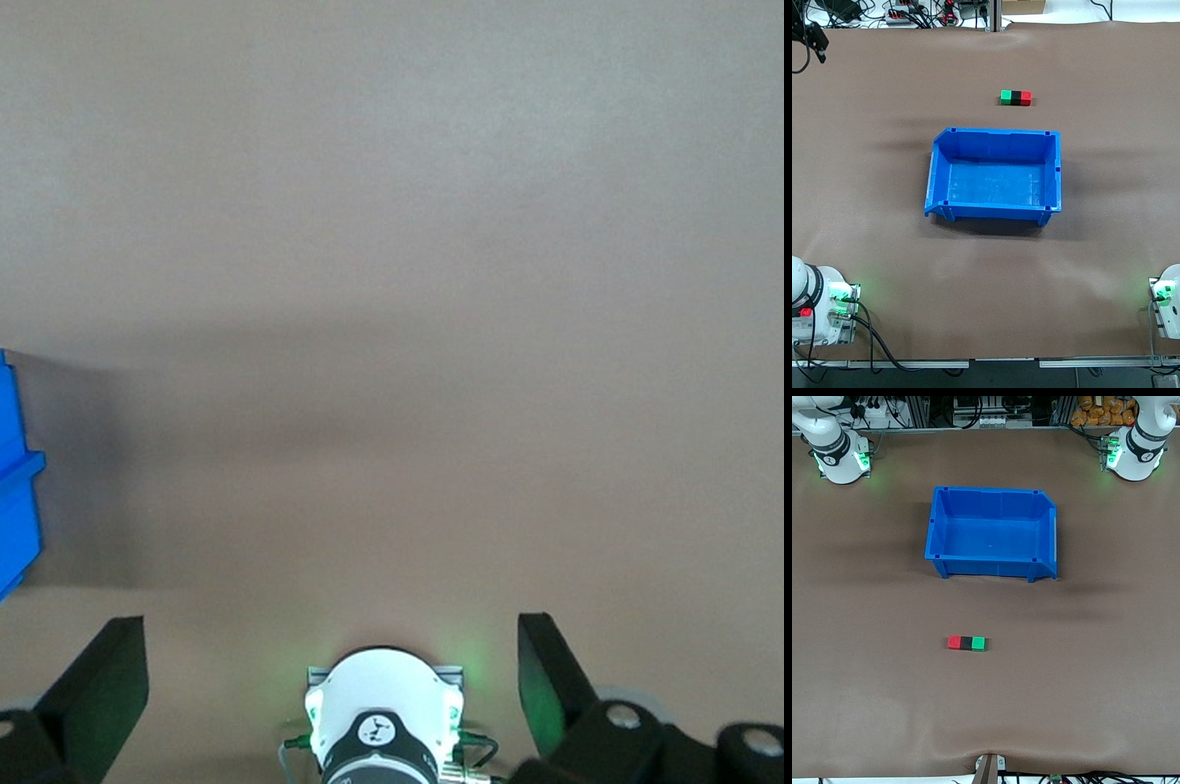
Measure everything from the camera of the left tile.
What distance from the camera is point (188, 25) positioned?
559 mm

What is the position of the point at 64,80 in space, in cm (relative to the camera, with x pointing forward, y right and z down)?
(57.5, -30.4, -28.9)

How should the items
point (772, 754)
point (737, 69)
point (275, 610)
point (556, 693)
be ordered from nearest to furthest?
1. point (772, 754)
2. point (556, 693)
3. point (737, 69)
4. point (275, 610)

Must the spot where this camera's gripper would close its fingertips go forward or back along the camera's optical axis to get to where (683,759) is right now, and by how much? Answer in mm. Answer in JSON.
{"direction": "back", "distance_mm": 62}

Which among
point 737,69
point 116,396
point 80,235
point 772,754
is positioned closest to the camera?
point 772,754

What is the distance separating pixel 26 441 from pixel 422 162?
20.29 inches

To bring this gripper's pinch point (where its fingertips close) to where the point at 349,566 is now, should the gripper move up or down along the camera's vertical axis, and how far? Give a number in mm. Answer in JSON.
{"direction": "down", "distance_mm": 137}

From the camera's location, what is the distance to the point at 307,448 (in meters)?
0.674

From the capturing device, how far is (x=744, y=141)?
0.575m

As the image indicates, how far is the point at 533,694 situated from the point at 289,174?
545mm

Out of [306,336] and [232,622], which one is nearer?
[306,336]

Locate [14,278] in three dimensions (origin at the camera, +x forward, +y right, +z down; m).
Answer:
(0.630, -0.386, -0.116)

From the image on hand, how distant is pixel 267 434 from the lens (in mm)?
671

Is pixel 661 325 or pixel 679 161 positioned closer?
pixel 679 161

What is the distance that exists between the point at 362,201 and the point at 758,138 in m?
0.361

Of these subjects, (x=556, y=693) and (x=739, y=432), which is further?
(x=739, y=432)

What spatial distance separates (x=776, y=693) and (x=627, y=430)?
388 millimetres

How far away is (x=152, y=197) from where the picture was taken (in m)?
0.603

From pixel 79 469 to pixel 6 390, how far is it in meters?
0.114

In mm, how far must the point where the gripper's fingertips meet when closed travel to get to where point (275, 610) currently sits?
615

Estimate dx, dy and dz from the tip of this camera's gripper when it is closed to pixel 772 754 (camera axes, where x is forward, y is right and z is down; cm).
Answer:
(-7.1, 7.1, -0.8)

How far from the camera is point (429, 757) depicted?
635 mm

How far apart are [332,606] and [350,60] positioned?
573 mm

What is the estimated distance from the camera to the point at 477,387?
0.649 meters

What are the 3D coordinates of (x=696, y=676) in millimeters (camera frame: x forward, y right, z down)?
(742, 356, 334)

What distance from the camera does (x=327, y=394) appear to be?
2.150 ft

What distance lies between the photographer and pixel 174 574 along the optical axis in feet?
2.376
